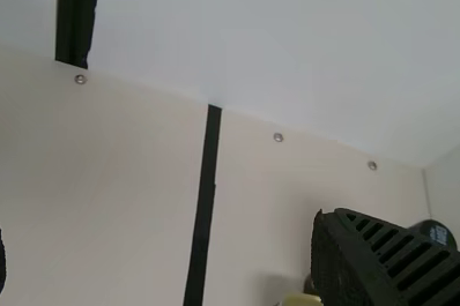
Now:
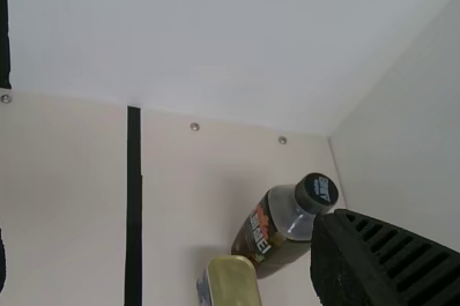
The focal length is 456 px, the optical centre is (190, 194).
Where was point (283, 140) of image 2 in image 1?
[373, 165]
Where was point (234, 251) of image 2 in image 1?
[307, 287]
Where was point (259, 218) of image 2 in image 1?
hidden
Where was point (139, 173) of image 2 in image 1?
[212, 182]
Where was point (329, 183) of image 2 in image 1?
[448, 234]
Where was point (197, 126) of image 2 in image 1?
[280, 137]
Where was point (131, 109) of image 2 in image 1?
[212, 108]
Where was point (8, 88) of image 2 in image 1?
[84, 67]
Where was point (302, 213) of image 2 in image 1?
hidden
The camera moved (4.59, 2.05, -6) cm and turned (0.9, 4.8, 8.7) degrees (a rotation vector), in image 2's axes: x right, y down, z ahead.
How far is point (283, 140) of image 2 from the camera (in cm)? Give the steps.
Same point in image 1: (373, 165)
Lens distortion: small
Corrected for the turn = (373, 165) rotated by (-0.9, -4.8, -8.7) degrees = (324, 149)
Disparity in x = 324 - 283 = 41 px
Pixels from centre = 324 - 190 = 134 px
Depth = (focal length * move right - pixels from centre * move ahead) / disparity = (456 * 4.59 - 134 * (-6)) / 41 = (2093.04 - (-804)) / 41 = 2897.04 / 41 = 70.7 cm
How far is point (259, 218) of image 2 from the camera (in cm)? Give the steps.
Same point in image 1: hidden, so can't triangulate
Depth by eye ~ 48.3 cm
